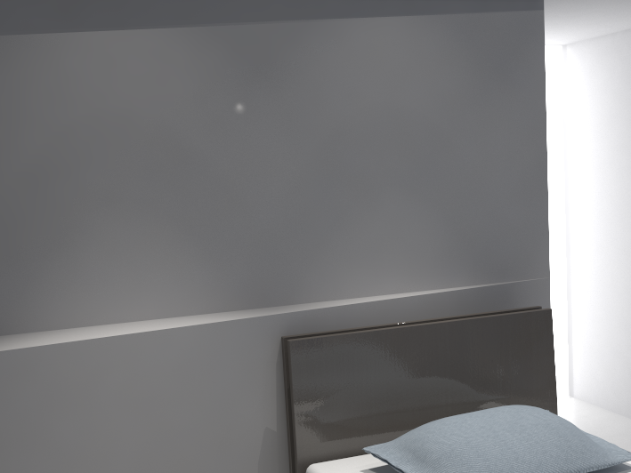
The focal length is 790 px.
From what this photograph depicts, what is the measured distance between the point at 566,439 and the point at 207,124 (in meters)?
1.51

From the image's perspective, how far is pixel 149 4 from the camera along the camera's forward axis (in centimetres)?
256

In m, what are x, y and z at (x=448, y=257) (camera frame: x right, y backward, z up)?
(0.50, -3.03, -0.08)

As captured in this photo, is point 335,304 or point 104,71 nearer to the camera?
point 104,71

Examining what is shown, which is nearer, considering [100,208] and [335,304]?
[100,208]

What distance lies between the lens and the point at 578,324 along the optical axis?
4532mm

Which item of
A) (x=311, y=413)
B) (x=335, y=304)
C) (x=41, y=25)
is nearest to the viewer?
(x=41, y=25)

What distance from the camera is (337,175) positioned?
9.32 ft

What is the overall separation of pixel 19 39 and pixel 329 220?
1200 mm

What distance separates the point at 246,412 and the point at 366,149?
1022 mm

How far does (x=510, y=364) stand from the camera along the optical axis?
2886 mm

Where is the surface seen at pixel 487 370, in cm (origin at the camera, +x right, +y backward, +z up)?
(61, -285, -48)

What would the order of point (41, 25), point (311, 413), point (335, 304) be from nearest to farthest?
point (41, 25), point (311, 413), point (335, 304)

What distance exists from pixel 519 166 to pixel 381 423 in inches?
45.4

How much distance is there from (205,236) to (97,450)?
2.53 ft

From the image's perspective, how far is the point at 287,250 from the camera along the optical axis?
9.14 feet

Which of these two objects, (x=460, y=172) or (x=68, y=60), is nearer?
(x=68, y=60)

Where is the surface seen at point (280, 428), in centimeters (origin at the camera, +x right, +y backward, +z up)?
(-12, -267, -65)

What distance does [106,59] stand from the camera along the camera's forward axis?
8.26ft

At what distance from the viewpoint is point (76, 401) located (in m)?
2.34

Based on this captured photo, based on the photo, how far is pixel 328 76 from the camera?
2804 millimetres

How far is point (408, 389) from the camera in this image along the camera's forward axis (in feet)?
8.98

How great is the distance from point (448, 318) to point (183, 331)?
97 centimetres
